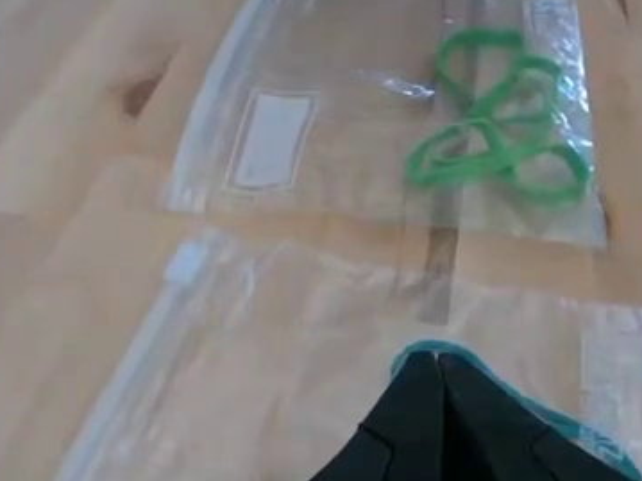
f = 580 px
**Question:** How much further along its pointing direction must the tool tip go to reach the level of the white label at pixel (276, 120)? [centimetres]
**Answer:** 14.8 centimetres.

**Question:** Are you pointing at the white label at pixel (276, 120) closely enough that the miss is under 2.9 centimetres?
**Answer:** No.

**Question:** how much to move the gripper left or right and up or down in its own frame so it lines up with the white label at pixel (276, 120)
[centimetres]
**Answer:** Left 5.4 centimetres and up 3.6 centimetres.

